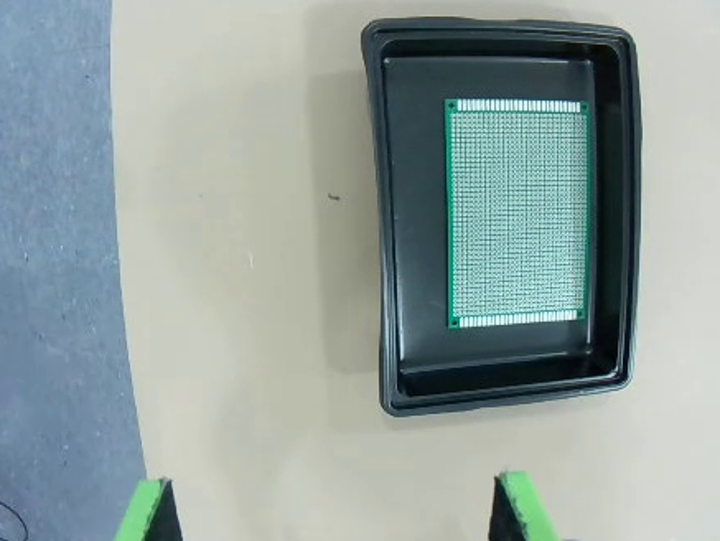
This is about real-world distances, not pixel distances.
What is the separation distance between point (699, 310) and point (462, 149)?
184 mm

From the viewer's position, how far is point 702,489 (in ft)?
1.177

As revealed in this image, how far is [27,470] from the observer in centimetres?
121.9

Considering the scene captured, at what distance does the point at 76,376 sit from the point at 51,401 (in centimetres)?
9.6

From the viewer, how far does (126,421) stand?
1.210m

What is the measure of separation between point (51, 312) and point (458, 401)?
43.69 inches

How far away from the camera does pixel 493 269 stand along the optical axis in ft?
1.017

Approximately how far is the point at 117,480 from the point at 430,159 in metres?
1.242

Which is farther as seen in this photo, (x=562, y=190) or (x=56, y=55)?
(x=56, y=55)

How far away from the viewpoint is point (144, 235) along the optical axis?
291mm

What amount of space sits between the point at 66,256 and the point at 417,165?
1051 millimetres

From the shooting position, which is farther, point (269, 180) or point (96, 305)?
point (96, 305)

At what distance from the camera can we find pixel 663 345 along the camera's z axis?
33.1 centimetres

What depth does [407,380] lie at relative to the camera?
306 mm

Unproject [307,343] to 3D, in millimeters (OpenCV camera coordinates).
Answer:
(-28, 39, 311)

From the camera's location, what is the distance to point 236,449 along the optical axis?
12.60 inches

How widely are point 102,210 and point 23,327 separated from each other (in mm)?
329

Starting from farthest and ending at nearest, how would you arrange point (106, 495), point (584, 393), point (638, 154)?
point (106, 495) → point (584, 393) → point (638, 154)

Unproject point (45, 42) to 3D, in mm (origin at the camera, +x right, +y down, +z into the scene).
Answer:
(-639, -480, 1040)

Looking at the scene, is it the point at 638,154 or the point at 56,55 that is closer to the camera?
the point at 638,154

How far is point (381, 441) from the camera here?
1.071ft

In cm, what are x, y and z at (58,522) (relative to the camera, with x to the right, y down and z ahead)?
(-75.3, 62.2, 125.5)

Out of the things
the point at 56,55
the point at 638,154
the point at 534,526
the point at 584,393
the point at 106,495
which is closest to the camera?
the point at 534,526
